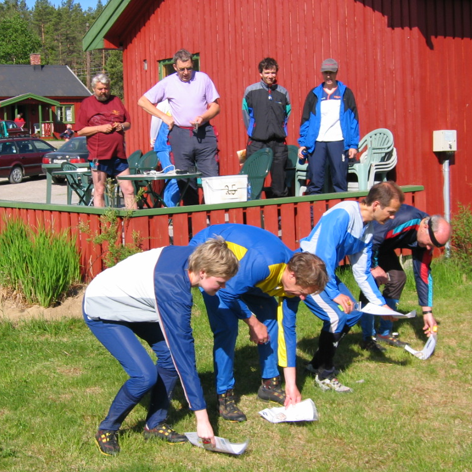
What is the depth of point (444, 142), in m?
9.14
